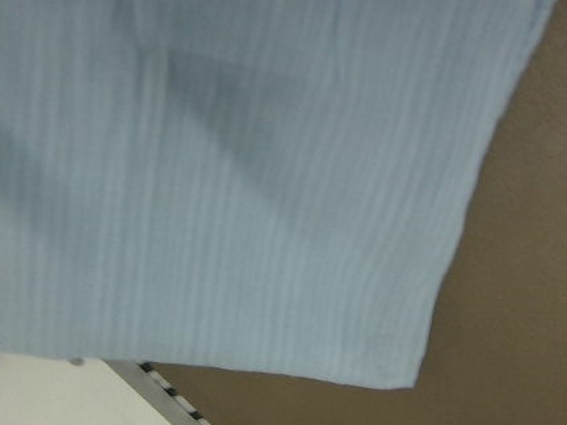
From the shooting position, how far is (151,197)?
10.37 inches

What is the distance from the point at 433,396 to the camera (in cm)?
32.8

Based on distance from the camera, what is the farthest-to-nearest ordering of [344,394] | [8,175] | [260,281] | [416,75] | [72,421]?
[72,421] → [344,394] → [260,281] → [8,175] → [416,75]

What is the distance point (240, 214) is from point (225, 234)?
12 mm

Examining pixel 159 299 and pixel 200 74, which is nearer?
pixel 200 74

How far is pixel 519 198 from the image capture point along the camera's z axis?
26.7 cm

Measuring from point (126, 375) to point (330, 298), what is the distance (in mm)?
133

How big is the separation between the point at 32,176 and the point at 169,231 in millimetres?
62

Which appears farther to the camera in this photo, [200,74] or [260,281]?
[260,281]

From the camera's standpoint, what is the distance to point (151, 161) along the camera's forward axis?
0.255m

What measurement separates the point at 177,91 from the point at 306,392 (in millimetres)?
181

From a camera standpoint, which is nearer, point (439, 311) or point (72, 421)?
point (439, 311)

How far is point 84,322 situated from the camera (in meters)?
0.297

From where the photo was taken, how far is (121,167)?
10.10 inches

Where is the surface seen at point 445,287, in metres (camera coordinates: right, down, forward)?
(0.078, 0.036, 0.291)

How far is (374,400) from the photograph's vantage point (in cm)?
33.2

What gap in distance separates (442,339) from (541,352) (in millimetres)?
52

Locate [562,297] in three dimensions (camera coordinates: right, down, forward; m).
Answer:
(0.135, 0.041, 0.292)

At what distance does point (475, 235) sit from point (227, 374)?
0.497 feet

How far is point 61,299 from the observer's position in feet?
0.955

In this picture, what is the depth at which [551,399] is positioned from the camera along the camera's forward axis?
0.325 metres

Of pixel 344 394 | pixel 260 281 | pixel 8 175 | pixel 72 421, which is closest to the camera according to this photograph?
pixel 8 175

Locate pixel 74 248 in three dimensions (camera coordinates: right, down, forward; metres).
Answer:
(-0.095, 0.016, 0.277)
